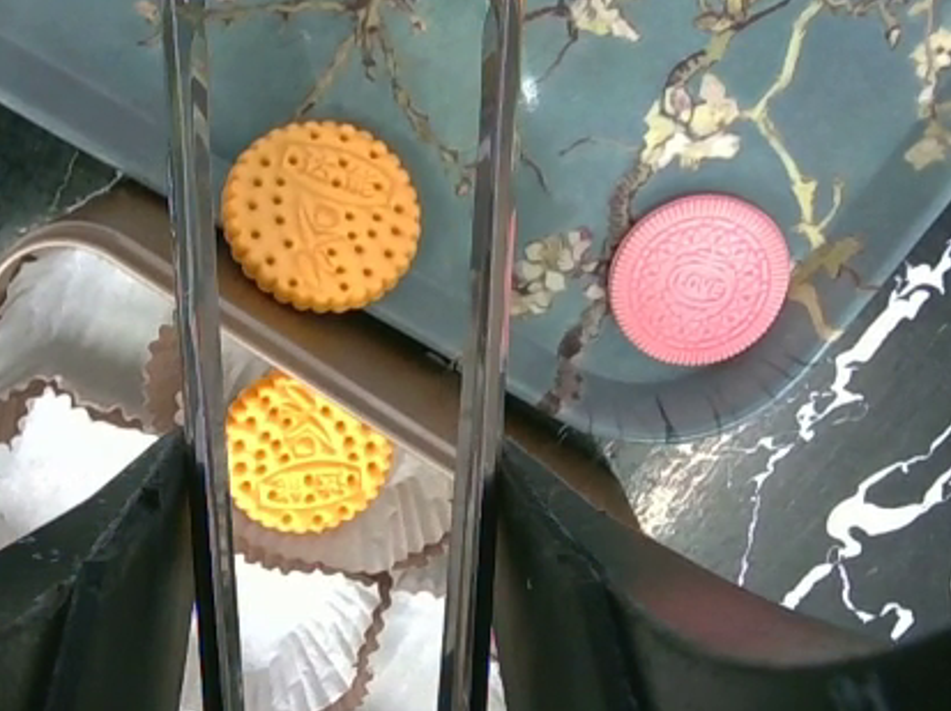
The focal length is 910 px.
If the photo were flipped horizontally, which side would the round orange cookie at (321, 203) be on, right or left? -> Right
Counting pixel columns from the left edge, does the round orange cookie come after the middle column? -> No
